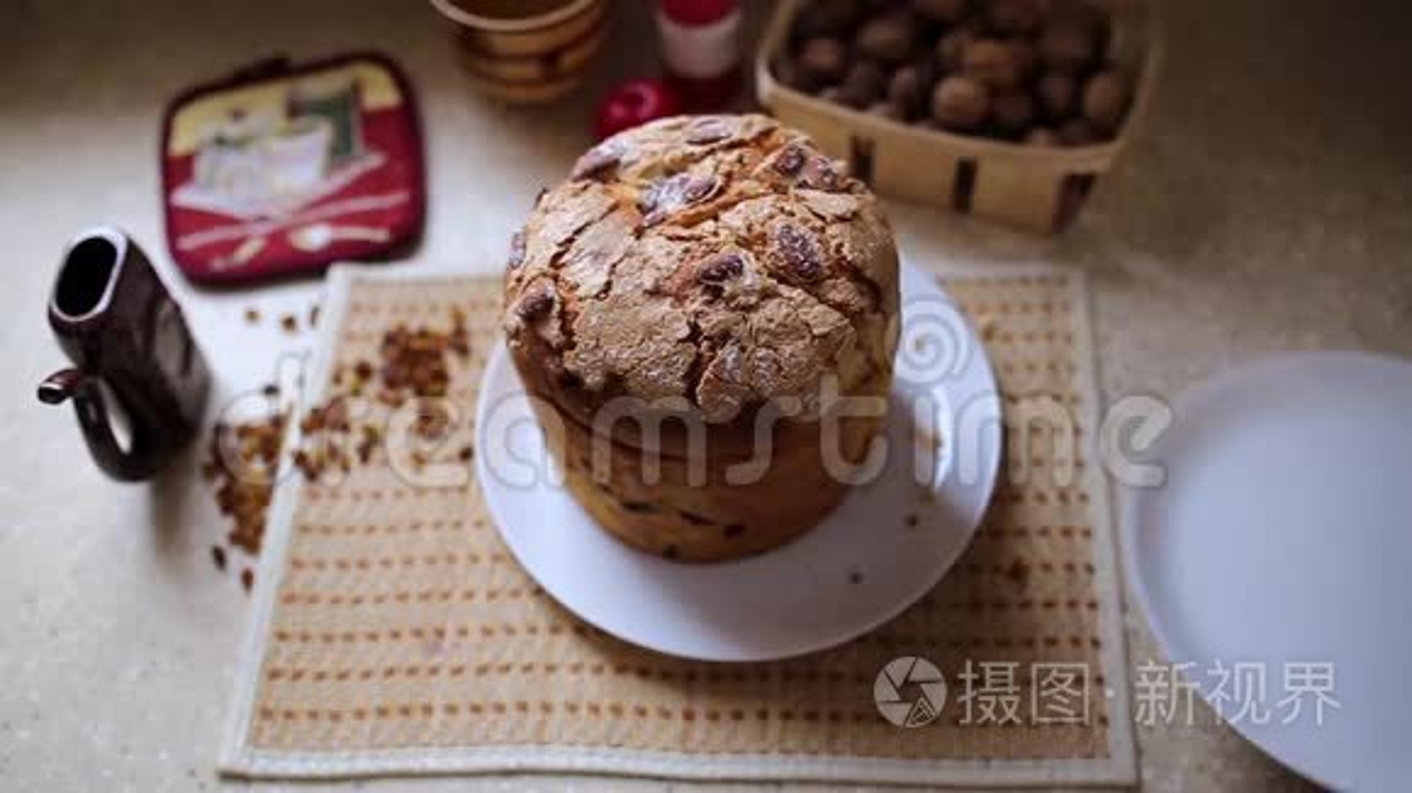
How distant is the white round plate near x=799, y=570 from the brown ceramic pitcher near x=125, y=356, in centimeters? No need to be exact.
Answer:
34 centimeters
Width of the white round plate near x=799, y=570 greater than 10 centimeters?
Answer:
yep
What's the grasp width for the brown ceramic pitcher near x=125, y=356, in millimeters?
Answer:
79 millimeters
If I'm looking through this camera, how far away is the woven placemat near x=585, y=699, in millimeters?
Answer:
917 millimeters
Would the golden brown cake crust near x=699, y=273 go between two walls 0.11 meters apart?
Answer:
nope
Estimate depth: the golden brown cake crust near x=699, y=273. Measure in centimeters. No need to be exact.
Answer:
82 centimeters
